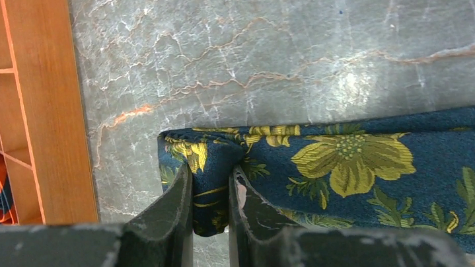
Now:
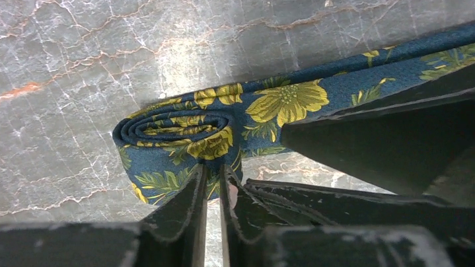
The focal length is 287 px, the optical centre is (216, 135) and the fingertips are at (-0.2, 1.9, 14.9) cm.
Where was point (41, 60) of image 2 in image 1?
[155, 86]
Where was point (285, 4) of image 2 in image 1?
[421, 26]
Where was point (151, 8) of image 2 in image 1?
[245, 37]
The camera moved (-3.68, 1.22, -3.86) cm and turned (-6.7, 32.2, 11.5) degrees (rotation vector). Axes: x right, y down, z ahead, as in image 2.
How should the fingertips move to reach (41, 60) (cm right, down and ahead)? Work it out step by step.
In image 1: (155, 86)
Lens distortion: small
Corrected for the turn = (155, 86) rotated by (6.7, -32.2, -11.5) degrees = (-87, 64)
Disparity in x = -87 - 41 = -128 px
Pixels from centre = -87 - 216 = -303 px
Depth = (focal length * move right - pixels from centre * move ahead) / disparity = (287 * (-3.68) - (-303) * (-3.86)) / (-128) = (-1056.16 - 1169.58) / (-128) = -2225.74 / (-128) = 17.4 cm
Right of the camera = (x - centre x) * depth / focal length = (41 - 216) * 17.4 / 287 = -10.6 cm
Down from the camera = (y - centre y) * depth / focal length = (60 - 135) * 17.4 / 287 = -4.5 cm
From the fingertips = (right, down, depth) - fingertips = (-10.6, -4.5, 17.4) - (-0.2, 1.9, 14.9) = (-10.4, -6.4, 2.5) cm
Would closing now pinch that exact spot? no
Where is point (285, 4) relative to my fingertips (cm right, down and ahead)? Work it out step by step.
In image 1: (421, 26)
Lens distortion: small
Corrected for the turn = (421, 26) rotated by (6.7, -32.2, -11.5) degrees = (214, -11)
Disparity in x = 214 - 285 = -71 px
Pixels from centre = 214 - 216 = -2 px
Depth = (focal length * move right - pixels from centre * move ahead) / disparity = (287 * (-3.68) - (-2) * (-3.86)) / (-71) = (-1056.16 - 7.72) / (-71) = -1063.88 / (-71) = 15.0 cm
Right of the camera = (x - centre x) * depth / focal length = (285 - 216) * 15.0 / 287 = 3.6 cm
Down from the camera = (y - centre y) * depth / focal length = (4 - 135) * 15.0 / 287 = -6.8 cm
From the fingertips = (right, down, depth) - fingertips = (3.6, -6.8, 15.0) - (-0.2, 1.9, 14.9) = (3.8, -8.7, 0.1) cm
Would closing now pinch that exact spot? no
